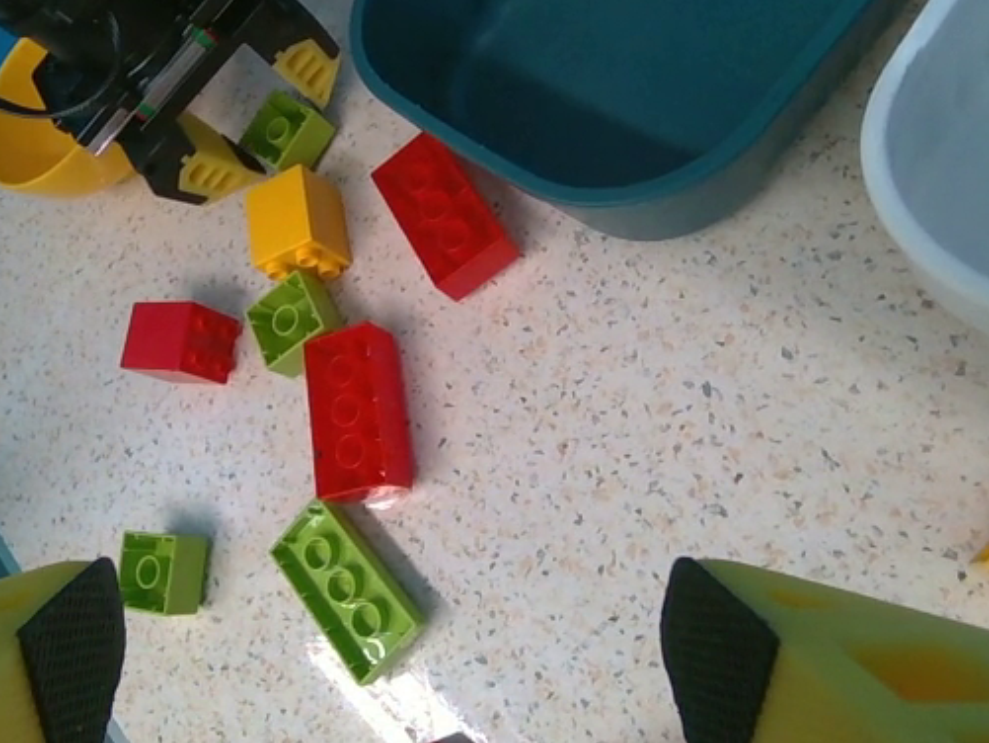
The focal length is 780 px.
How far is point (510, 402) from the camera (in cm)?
28.7
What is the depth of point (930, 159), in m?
0.23
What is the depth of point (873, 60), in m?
0.26
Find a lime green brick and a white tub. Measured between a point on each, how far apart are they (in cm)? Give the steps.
Lime green brick: at (160, 566), depth ≈ 31.9 cm
White tub: at (936, 121), depth ≈ 21.8 cm
Gap across the image ≈ 29.6 cm
Depth gap = 31.9 - 21.8 = 10.1 cm
Distance = √(gap across the image² + depth gap²) = √(29.6² + 10.1²) = 31.3 cm
